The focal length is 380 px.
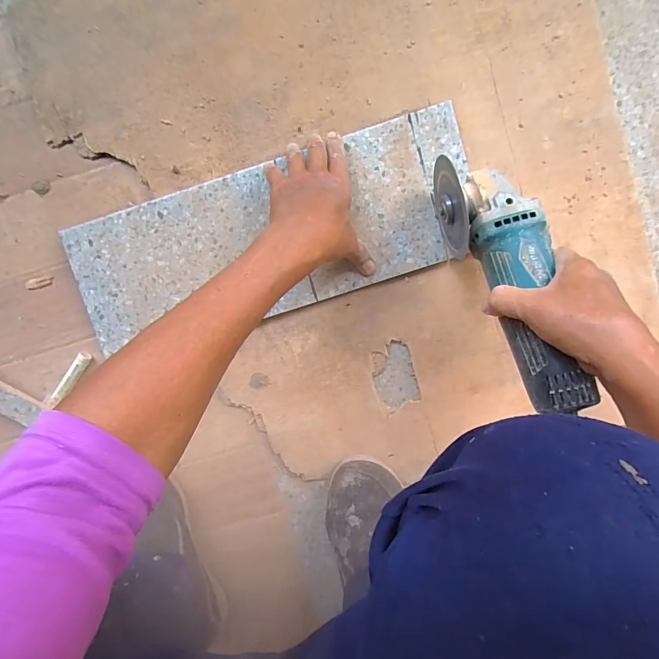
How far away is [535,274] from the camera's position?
347 millimetres

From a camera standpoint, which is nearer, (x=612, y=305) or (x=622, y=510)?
(x=622, y=510)

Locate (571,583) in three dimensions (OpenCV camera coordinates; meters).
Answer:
(0.082, 0.086, 0.129)

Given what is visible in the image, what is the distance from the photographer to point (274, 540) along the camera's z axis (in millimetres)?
526

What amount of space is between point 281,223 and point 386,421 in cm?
28.7

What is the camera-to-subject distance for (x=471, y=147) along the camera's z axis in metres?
0.451

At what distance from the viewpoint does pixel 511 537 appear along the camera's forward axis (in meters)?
0.148

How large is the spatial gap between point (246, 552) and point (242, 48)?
0.646m

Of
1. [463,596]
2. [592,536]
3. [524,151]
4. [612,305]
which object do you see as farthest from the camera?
[524,151]

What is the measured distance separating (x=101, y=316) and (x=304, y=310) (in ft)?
0.838

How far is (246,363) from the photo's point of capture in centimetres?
49.7

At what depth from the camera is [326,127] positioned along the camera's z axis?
0.456 m

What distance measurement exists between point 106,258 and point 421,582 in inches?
18.92

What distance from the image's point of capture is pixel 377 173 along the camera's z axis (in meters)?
0.449

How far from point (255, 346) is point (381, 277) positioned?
181 mm

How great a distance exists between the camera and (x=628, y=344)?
0.277 meters

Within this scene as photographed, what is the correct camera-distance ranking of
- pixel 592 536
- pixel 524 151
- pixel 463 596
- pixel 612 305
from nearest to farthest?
pixel 592 536, pixel 463 596, pixel 612 305, pixel 524 151

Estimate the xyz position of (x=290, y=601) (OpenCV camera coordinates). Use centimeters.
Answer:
(-5.4, 37.4, 52.3)

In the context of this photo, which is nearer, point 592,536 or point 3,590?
point 592,536

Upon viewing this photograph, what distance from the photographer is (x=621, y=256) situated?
45.6cm

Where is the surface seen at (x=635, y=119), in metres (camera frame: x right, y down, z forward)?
(0.360, -0.247, 0.449)

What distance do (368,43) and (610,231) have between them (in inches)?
14.20

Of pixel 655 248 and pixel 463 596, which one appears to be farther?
pixel 655 248
